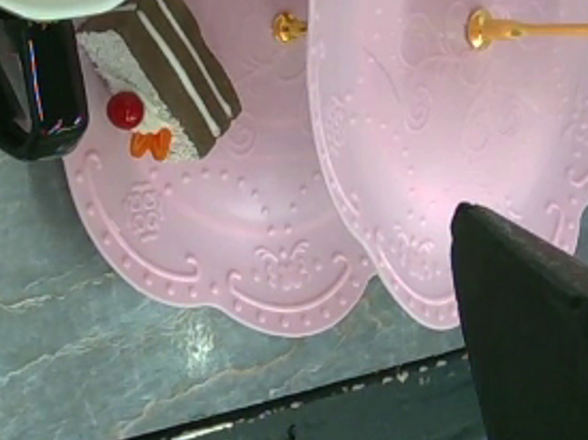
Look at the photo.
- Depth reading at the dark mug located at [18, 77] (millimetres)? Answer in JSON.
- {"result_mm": 200}
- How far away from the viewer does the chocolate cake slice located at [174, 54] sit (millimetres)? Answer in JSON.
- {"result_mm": 304}
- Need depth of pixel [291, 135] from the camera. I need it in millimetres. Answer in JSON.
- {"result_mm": 378}
